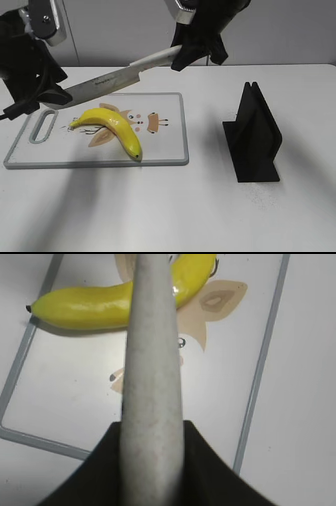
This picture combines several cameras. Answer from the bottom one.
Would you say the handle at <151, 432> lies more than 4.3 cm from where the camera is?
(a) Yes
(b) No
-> a
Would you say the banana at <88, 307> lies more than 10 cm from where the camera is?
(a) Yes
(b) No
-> a
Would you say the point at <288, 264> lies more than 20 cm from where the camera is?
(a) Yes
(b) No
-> a
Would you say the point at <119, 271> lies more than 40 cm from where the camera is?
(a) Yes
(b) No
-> b
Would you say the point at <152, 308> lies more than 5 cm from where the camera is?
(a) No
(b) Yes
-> b
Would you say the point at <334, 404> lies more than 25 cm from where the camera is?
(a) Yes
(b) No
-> a
